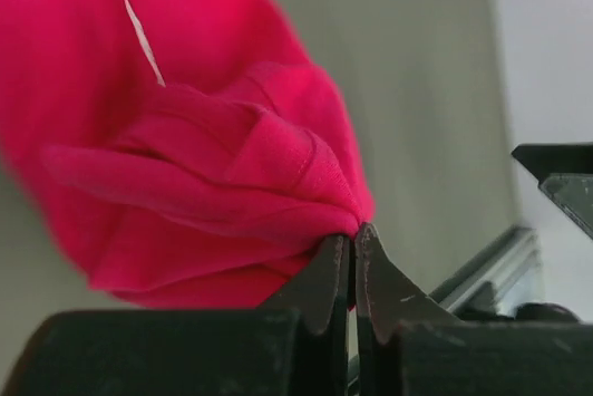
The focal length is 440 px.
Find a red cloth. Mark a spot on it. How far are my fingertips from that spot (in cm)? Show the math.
Where the fingertips would meet: pixel (352, 234), depth ≈ 14.9 cm
Red cloth: pixel (192, 191), depth ≈ 14.7 cm
Ahead = object depth - fingertip depth = 14.7 - 14.9 = -0.2 cm
Right of the fingertips ≈ -5.4 cm
Down from the fingertips ≈ -1.5 cm
Straight-line distance = √(ahead² + right² + down²) = √((-0.2)² + (-5.4)² + (-1.5)²) = 5.6 cm
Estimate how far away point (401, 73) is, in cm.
53.3
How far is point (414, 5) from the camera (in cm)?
55.3
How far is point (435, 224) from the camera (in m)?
0.59
